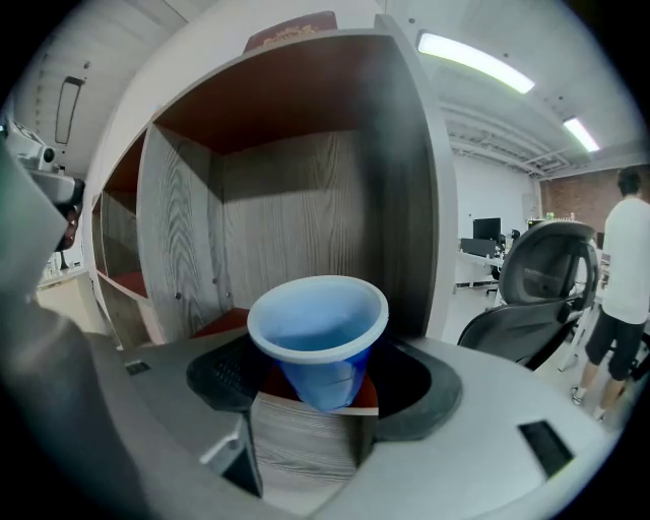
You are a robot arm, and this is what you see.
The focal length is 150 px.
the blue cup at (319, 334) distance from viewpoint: 10 cm
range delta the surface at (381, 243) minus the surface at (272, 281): -4 cm
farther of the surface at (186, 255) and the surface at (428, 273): The surface at (186, 255)
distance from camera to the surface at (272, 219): 21 cm
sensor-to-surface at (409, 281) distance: 10 cm
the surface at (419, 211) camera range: 8 cm
